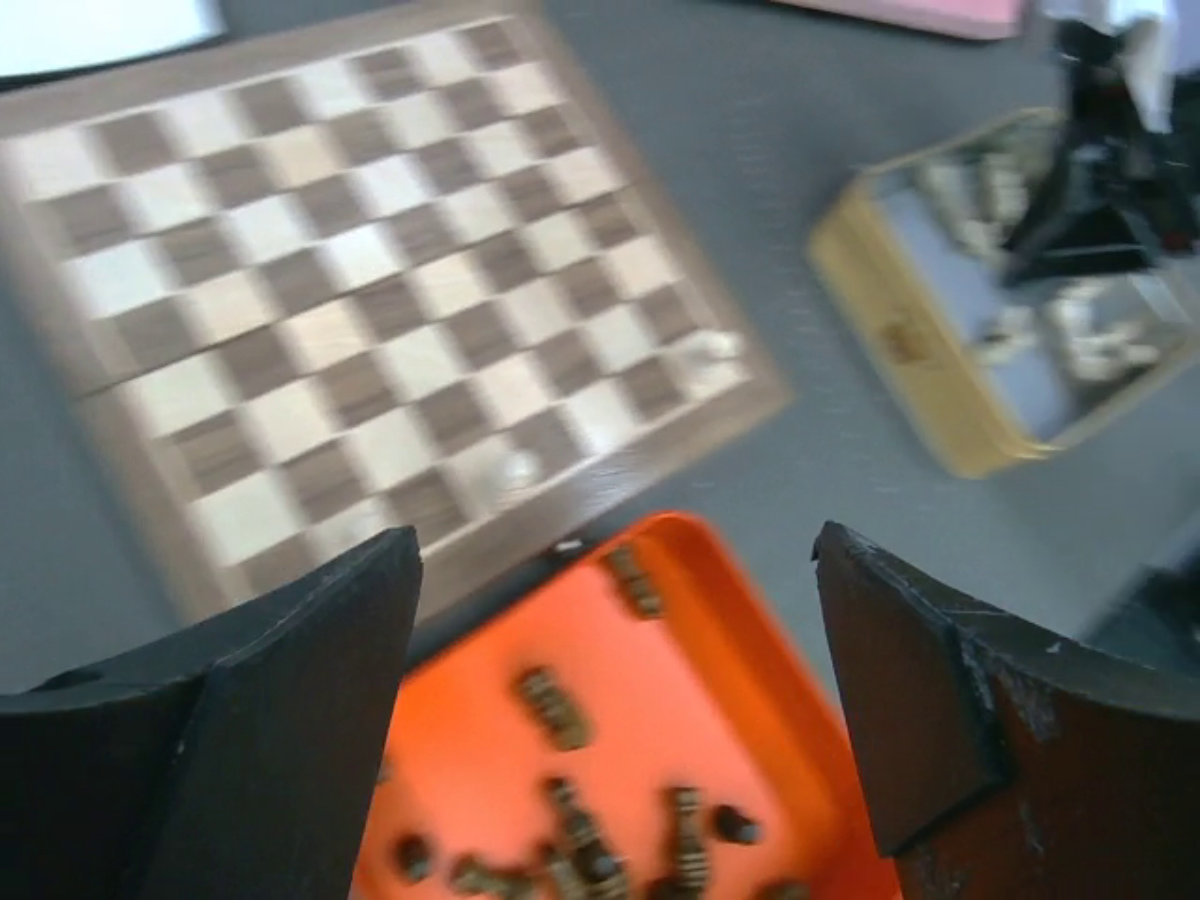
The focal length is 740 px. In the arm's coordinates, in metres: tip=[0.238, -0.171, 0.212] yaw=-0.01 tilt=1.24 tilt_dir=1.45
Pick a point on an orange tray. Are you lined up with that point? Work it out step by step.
Orange tray: pixel (698, 694)
Where the gripper would land if lowered vertically: (489, 641)
Gap right in the picture ≈ 0.100 m
Gap up in the picture ≈ -0.021 m
Picture right, in the arm's axes = (cos(yaw), sin(yaw)) = (cos(-0.01), sin(-0.01)) = (1.000, -0.010)
Picture up, in the arm's axes = (-sin(yaw), cos(yaw)) = (0.010, 1.000)
Move = gap right * picture right + gap up * picture up = 0.100 * (1.000, -0.010) + (-0.021) * (0.010, 1.000) = (0.100, -0.022) m
New position = tip + move = (0.238, -0.171) + (0.100, -0.022) = (0.338, -0.193) m
Distance to move = sqrt(0.100^2 + (-0.022)^2) = 0.102 m
Lined up (within 0.02 m)? 0.102 >= 0.02, so no
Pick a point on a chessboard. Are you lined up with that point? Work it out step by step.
Chessboard: pixel (360, 280)
Where the gripper would land if lowered vertically: (489, 641)
Gap right in the picture ≈ -0.072 m
Gap up in the picture ≈ 0.155 m
Picture right, in the arm's axes = (cos(yaw), sin(yaw)) = (cos(-0.01), sin(-0.01)) = (1.000, -0.010)
Picture up, in the arm's axes = (-sin(yaw), cos(yaw)) = (0.010, 1.000)
Move = gap right * picture right + gap up * picture up = -0.072 * (1.000, -0.010) + 0.155 * (0.010, 1.000) = (-0.070, 0.156) m
New position = tip + move = (0.238, -0.171) + (-0.070, 0.156) = (0.168, -0.015) m
Distance to move = sqrt((-0.070)^2 + 0.156^2) = 0.171 m
Lined up (within 0.02 m)? 0.171 >= 0.02, so no
